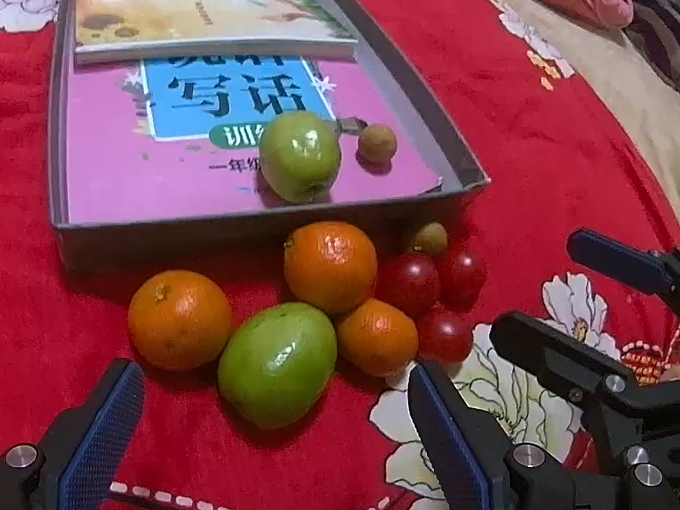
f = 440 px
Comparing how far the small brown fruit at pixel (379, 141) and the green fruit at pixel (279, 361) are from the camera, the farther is the small brown fruit.
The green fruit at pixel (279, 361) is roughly 4.1 cm across.
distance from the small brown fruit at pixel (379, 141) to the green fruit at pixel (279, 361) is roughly 14.5 cm
